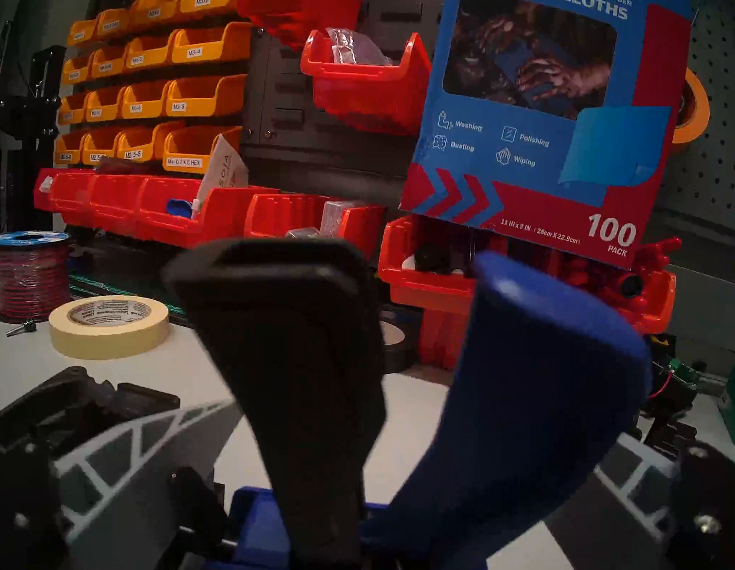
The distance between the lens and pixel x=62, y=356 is 10.6 inches.
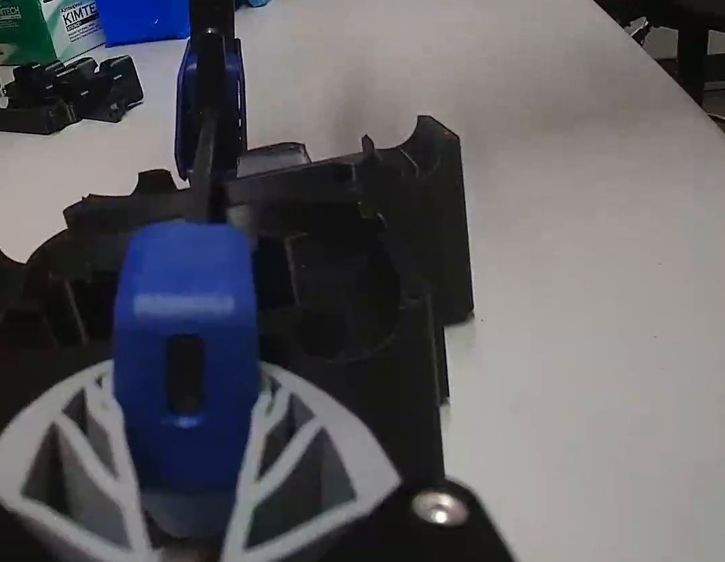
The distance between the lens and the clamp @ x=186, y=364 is 4.1 inches.
